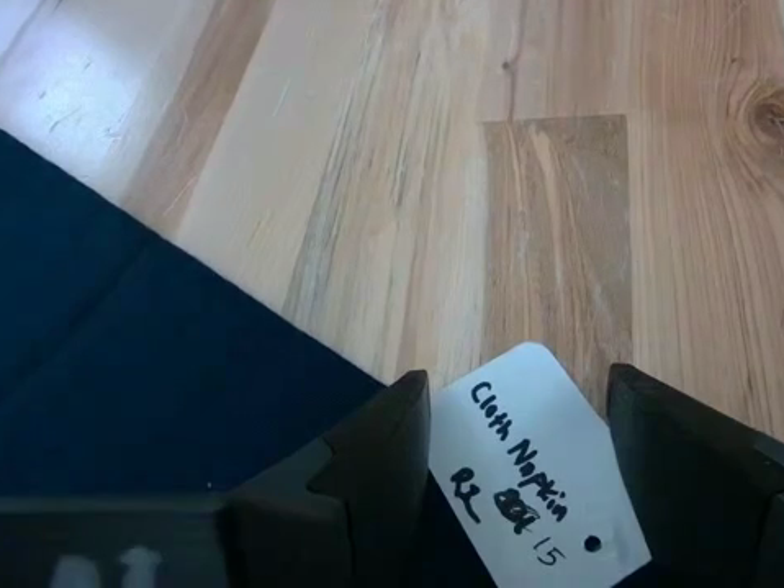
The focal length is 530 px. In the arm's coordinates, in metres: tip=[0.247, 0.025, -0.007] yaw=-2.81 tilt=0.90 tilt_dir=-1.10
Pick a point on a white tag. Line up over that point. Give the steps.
White tag: pixel (521, 446)
Spot straight below the gripper: (517, 396)
Offset right in the image: about 0.000 m
Offset up in the image: about -0.012 m
Image right, in the arm's axes = (cos(yaw), sin(yaw)) = (cos(-2.81), sin(-2.81)) = (-0.946, -0.326)
Image up, in the arm's axes = (-sin(yaw), cos(yaw)) = (0.326, -0.946)
Move = offset right * image right + offset up * image up = 0.000 * (-0.946, -0.326) + (-0.012) * (0.326, -0.946) = (-0.004, 0.011) m
Goal = tip + move = (0.247, 0.025) + (-0.004, 0.011) = (0.243, 0.036) m
Distance to move = sqrt((-0.004)^2 + 0.011^2) = 0.012 m
Lined up before moving (within 0.02 m)? 0.012 < 0.02, so yes
